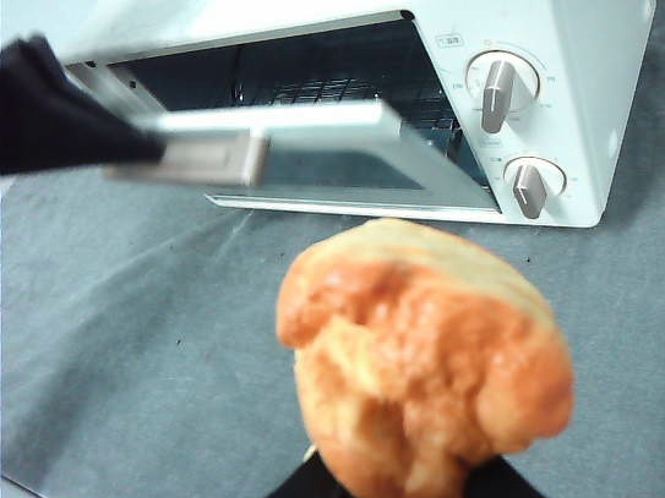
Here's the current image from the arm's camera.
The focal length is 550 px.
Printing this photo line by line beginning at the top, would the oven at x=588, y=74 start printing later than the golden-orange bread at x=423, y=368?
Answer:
no
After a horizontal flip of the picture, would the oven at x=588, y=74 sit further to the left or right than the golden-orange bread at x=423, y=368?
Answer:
left
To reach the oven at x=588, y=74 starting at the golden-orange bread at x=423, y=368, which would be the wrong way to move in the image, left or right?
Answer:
left
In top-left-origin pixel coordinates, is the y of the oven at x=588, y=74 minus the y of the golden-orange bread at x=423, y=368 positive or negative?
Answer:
negative
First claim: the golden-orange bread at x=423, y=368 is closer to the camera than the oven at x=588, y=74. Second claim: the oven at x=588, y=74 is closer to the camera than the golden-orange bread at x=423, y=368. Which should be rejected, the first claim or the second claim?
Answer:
the second claim
